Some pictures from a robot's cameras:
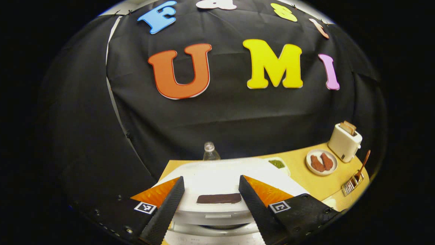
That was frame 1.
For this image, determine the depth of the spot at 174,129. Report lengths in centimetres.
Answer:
Around 58.8 cm.
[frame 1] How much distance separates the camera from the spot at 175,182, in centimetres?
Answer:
Roughly 12.2 cm.
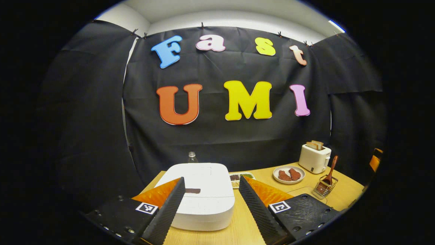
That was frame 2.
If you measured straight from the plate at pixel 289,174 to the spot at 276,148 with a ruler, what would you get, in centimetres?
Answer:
Straight line: 28.5 cm.
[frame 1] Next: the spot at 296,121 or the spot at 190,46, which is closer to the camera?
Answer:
the spot at 190,46
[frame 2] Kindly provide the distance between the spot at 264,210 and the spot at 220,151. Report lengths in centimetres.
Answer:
roughly 70.9 cm
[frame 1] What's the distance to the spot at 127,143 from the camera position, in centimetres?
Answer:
The depth is 54.2 cm.
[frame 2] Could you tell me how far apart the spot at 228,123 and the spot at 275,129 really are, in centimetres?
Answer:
33.7 cm or so.
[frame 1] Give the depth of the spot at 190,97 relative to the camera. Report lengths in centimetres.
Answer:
52.6 cm from the camera.
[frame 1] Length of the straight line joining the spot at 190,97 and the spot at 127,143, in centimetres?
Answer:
I'd say 48.2 cm.
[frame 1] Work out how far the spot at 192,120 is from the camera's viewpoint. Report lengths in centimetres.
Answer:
The spot at 192,120 sits about 57.2 cm away.
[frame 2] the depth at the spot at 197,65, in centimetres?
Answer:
The camera is 70.3 cm from the spot at 197,65.
